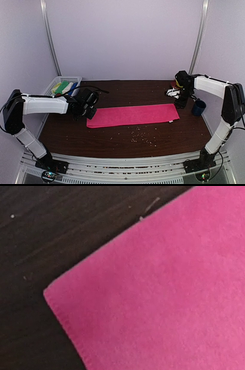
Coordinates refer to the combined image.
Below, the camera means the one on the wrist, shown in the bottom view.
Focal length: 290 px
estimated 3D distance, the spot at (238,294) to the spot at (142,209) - 86mm
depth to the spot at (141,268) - 186mm
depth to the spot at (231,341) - 163mm
